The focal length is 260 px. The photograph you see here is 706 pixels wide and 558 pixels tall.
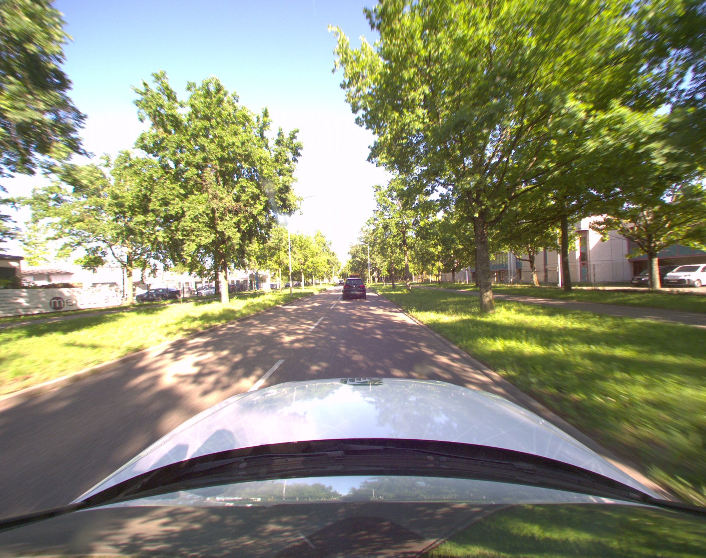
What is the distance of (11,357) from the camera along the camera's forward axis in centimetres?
564

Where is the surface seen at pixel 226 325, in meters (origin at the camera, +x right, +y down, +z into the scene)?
(-4.85, 1.76, 9.77)

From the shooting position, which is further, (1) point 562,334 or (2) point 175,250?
(2) point 175,250

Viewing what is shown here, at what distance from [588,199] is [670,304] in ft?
21.4

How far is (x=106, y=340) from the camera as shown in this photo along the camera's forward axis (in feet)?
23.6

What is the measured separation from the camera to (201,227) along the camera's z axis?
12.2 m

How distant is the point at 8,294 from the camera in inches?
618

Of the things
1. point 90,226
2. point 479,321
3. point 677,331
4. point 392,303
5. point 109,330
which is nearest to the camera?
point 677,331

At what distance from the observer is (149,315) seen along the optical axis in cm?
1234

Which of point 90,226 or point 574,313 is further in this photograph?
point 90,226

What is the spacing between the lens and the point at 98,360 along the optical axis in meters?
5.27

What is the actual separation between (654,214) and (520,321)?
495 inches

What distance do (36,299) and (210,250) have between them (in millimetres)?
12090

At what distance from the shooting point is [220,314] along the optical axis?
38.6 feet

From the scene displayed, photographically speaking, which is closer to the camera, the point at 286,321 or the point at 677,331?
the point at 677,331

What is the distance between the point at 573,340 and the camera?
17.5 feet

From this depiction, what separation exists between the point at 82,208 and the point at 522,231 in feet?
95.7

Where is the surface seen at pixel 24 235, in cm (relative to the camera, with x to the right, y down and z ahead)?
(-754, -94, 597)

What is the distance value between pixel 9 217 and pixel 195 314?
7018 mm

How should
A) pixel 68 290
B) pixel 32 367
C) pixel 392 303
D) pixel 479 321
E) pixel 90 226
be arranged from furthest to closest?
pixel 68 290
pixel 90 226
pixel 392 303
pixel 479 321
pixel 32 367

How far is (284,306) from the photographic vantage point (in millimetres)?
17198

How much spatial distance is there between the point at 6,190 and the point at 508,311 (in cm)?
1548

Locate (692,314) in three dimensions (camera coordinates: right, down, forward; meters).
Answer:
(9.43, 1.03, 7.44)
